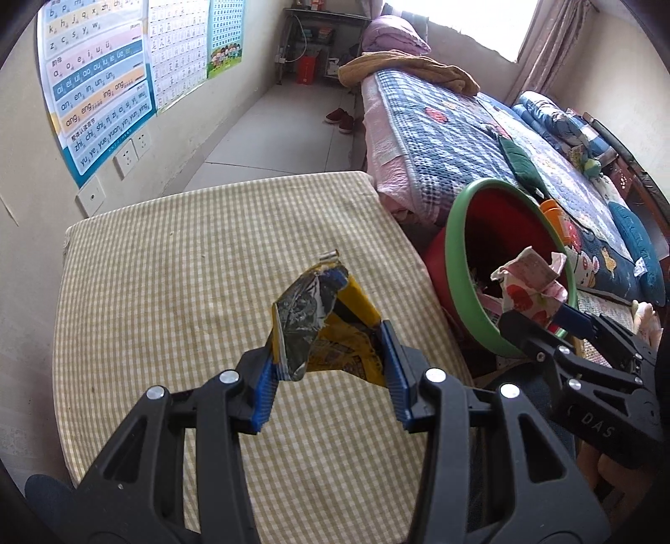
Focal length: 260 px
What distance separates the spot at (410, 235) from the camera? Roughly is fine.
Approx. 0.43m
what depth is the bed at pixel (461, 137) at
Roughly is fine.
Approx. 0.59m
What's nearer the camera in this picture, the checked table at pixel (168, 272) or the bin at pixel (498, 234)?
The checked table
Let me know whether the carton at pixel (532, 289) is farther from the camera than 0.2m.
No
Camera distance of the spot at (210, 375)? Roughly is fine.
Approx. 0.23m
Say the depth of the spot at (432, 268). Roughly is fine.
Approx. 0.34m
Estimate how far from the lens the spot at (137, 364) is. Roughly is fine.
Approx. 0.21m
